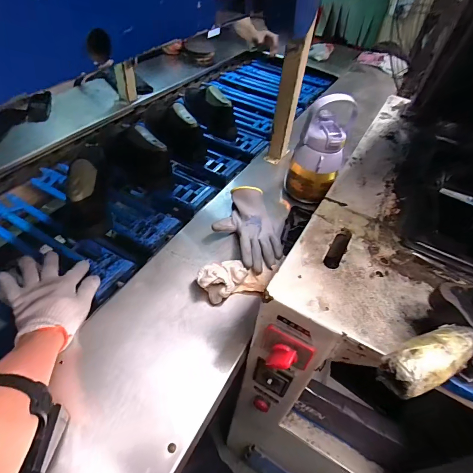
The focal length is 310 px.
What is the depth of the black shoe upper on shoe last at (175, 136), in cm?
85.1
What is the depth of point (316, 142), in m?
0.61
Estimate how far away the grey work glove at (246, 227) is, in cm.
60.9
